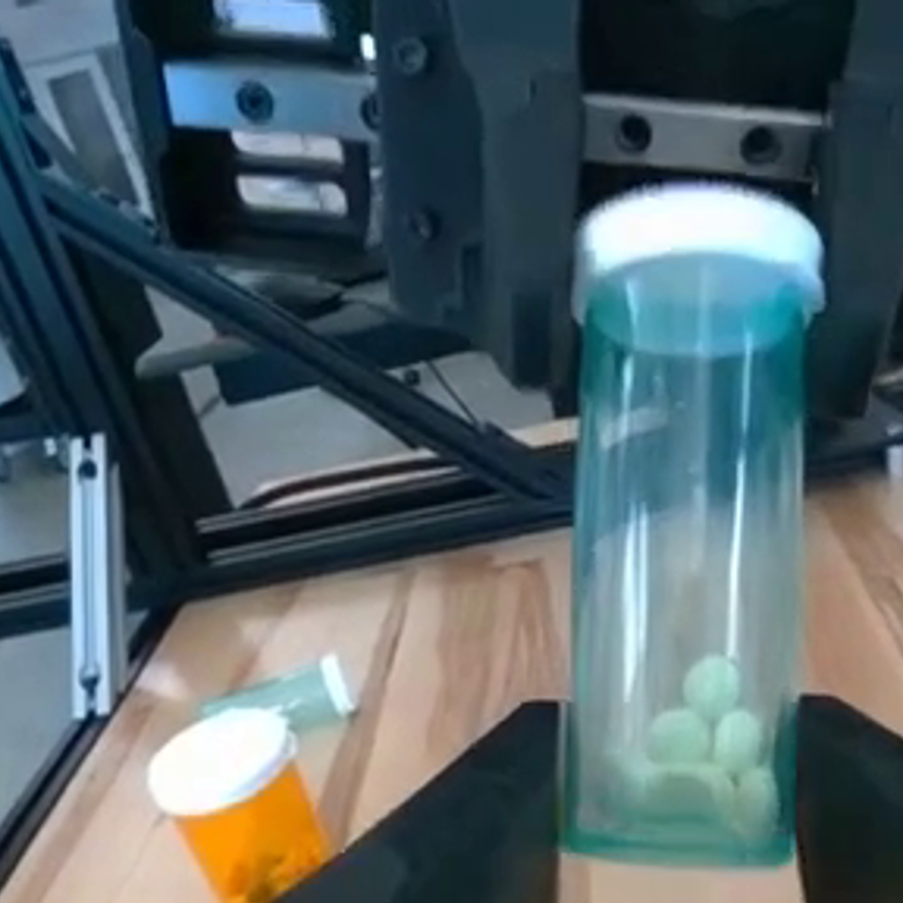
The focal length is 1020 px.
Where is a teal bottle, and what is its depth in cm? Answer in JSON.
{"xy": [685, 534], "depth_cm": 10.2}
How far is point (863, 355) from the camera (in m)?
0.116
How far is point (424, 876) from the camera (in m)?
0.066
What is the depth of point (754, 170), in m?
0.123
